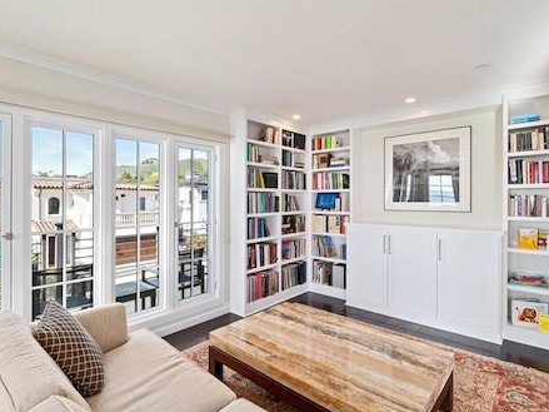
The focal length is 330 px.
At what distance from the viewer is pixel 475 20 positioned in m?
2.03

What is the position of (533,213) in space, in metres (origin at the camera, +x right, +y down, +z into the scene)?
(2.35, 0.08, 3.18)

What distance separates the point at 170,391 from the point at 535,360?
2.97 metres

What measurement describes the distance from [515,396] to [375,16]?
257 cm

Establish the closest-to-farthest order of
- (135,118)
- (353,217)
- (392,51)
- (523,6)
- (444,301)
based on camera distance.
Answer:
(523,6), (392,51), (135,118), (444,301), (353,217)

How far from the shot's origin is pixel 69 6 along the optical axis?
5.70 feet

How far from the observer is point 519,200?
3.22 metres

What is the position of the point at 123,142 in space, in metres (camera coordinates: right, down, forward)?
(-1.38, -0.57, 2.89)

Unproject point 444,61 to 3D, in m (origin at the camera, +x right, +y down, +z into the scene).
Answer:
(1.25, -1.07, 2.60)

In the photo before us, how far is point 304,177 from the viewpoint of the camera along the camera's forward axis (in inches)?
185

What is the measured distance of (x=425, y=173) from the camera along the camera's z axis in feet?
12.9

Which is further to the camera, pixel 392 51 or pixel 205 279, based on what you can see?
pixel 205 279

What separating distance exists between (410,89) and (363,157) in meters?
1.30

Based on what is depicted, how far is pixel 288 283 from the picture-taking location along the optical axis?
4328mm

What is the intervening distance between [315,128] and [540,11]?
9.14ft

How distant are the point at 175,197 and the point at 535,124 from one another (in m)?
3.39

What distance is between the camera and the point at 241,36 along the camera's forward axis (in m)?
2.12

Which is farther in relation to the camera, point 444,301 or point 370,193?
point 370,193

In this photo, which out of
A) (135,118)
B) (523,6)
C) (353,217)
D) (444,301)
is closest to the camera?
(523,6)

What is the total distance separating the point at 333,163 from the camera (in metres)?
4.53

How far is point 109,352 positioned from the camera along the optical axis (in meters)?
1.79

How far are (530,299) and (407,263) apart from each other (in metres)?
1.09

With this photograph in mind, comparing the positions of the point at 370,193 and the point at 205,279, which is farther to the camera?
the point at 370,193
